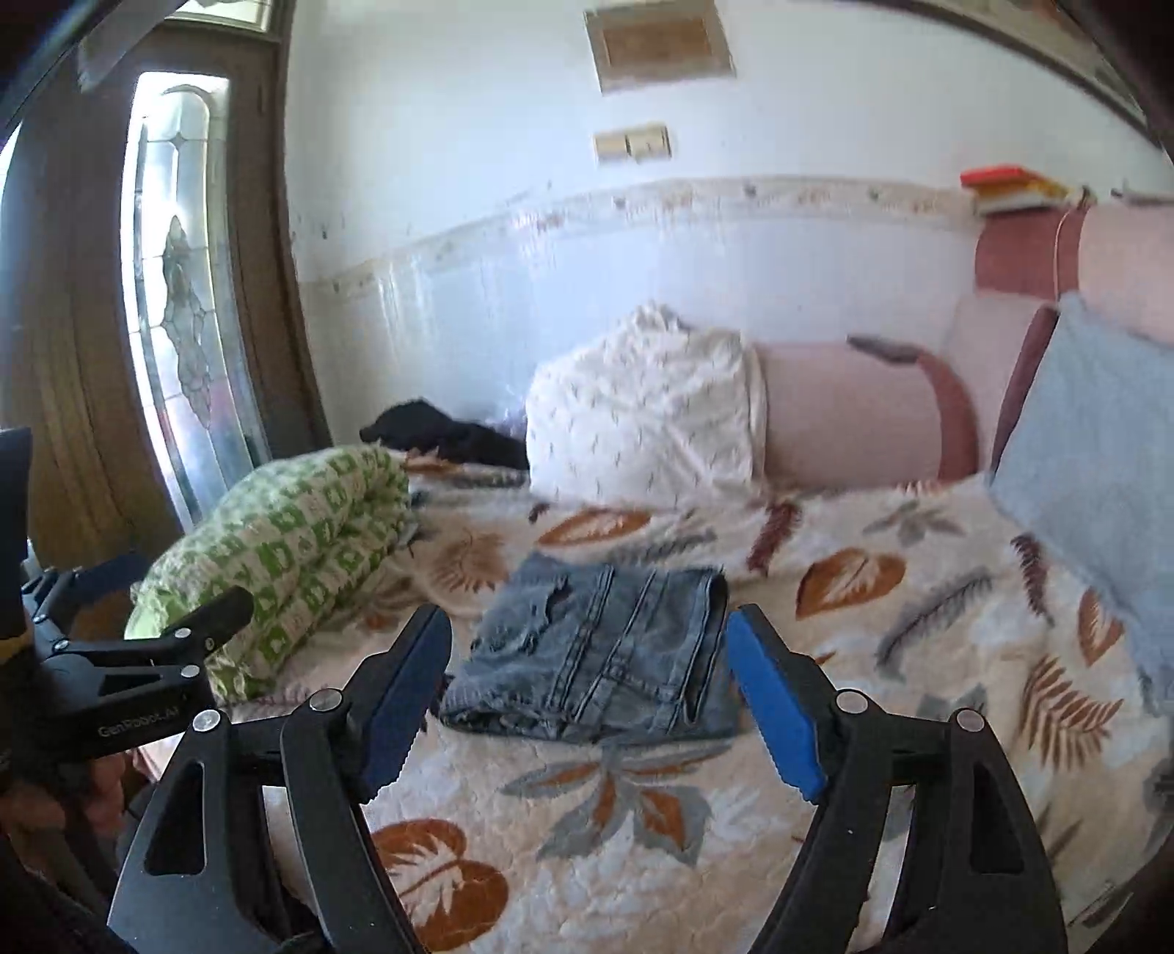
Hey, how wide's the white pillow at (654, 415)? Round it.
42 cm

